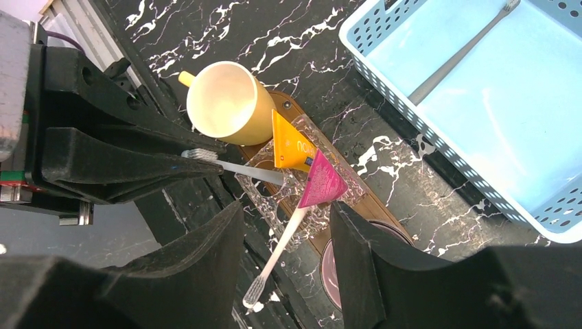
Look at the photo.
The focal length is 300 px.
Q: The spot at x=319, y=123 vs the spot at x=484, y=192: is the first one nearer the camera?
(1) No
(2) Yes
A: (1)
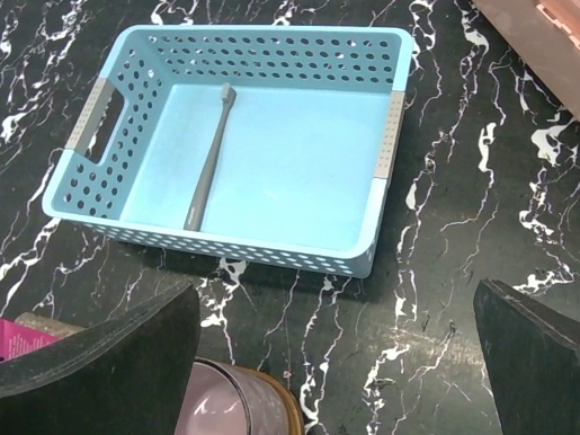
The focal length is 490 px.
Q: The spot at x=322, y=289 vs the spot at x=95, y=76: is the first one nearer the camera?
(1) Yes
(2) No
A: (1)
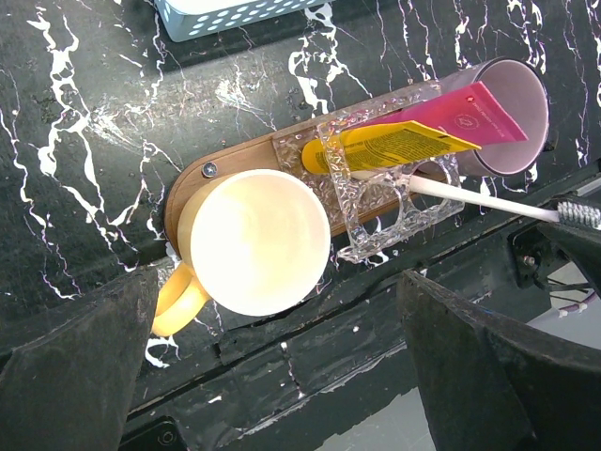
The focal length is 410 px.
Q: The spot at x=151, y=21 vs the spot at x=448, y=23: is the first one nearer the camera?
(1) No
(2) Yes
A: (2)
